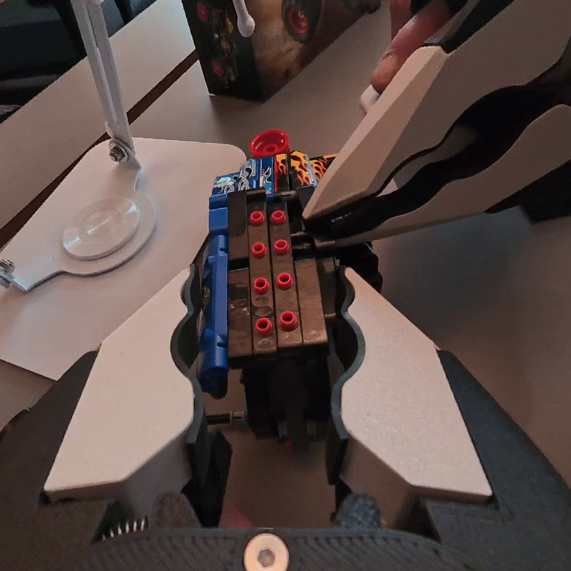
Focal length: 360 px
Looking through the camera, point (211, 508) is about sixteen centimetres away.
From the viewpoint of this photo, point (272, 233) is fourteen centimetres away.
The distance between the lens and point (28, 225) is thirty centimetres.
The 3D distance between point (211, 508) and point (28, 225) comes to twenty-eight centimetres.
